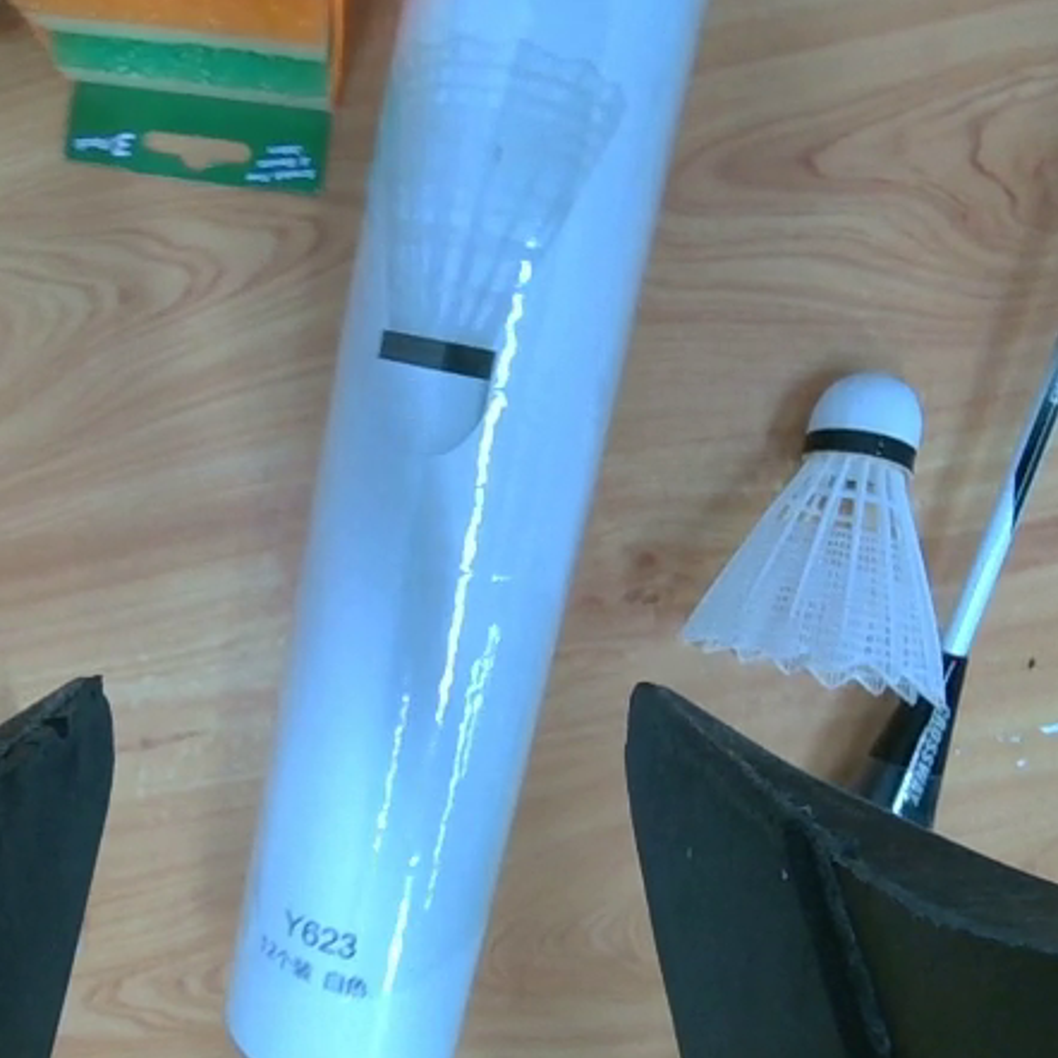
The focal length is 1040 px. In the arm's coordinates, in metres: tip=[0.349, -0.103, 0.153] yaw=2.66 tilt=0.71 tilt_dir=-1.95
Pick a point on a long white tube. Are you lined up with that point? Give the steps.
Long white tube: at (525, 144)
Going straight down, the gripper lands at: (402, 590)
Gap right in the picture: about 0.024 m
Gap up in the picture: about 0.093 m
Picture right, in the arm's axes = (cos(yaw), sin(yaw)) = (cos(2.66), sin(2.66)) = (-0.886, 0.463)
Picture up, in the arm's axes = (-sin(yaw), cos(yaw)) = (-0.463, -0.886)
Move = gap right * picture right + gap up * picture up = 0.024 * (-0.886, 0.463) + 0.093 * (-0.463, -0.886) = (-0.064, -0.071) m
Goal = tip + move = (0.349, -0.103) + (-0.064, -0.071) = (0.285, -0.174) m
Length of the move = sqrt((-0.064)^2 + (-0.071)^2) = 0.096 m
Lined up (within 0.02 m)? 0.096 >= 0.02, so no
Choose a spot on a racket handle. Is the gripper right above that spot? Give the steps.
Racket handle: at (913, 748)
Going straight down, the gripper lands at: (402, 590)
Gap right in the picture: about 0.132 m
Gap up in the picture: about -0.046 m
Picture right, in the arm's axes = (cos(yaw), sin(yaw)) = (cos(2.66), sin(2.66)) = (-0.886, 0.463)
Picture up, in the arm's axes = (-sin(yaw), cos(yaw)) = (-0.463, -0.886)
Move = gap right * picture right + gap up * picture up = 0.132 * (-0.886, 0.463) + (-0.046) * (-0.463, -0.886) = (-0.096, 0.102) m
Goal = tip + move = (0.349, -0.103) + (-0.096, 0.102) = (0.253, -0.001) m
Length of the move = sqrt((-0.096)^2 + 0.102^2) = 0.140 m
Lined up (within 0.02 m)? 0.140 >= 0.02, so no
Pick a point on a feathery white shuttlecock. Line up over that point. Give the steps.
Feathery white shuttlecock: at (819, 606)
Going straight down, the gripper lands at: (402, 590)
Gap right in the picture: about 0.095 m
Gap up in the picture: about -0.003 m
Picture right, in the arm's axes = (cos(yaw), sin(yaw)) = (cos(2.66), sin(2.66)) = (-0.886, 0.463)
Picture up, in the arm's axes = (-sin(yaw), cos(yaw)) = (-0.463, -0.886)
Move = gap right * picture right + gap up * picture up = 0.095 * (-0.886, 0.463) + (-0.003) * (-0.463, -0.886) = (-0.083, 0.047) m
Goal = tip + move = (0.349, -0.103) + (-0.083, 0.047) = (0.266, -0.056) m
Length of the move = sqrt((-0.083)^2 + 0.047^2) = 0.095 m
Lined up before the move (within 0.02 m)? 0.095 >= 0.02, so no
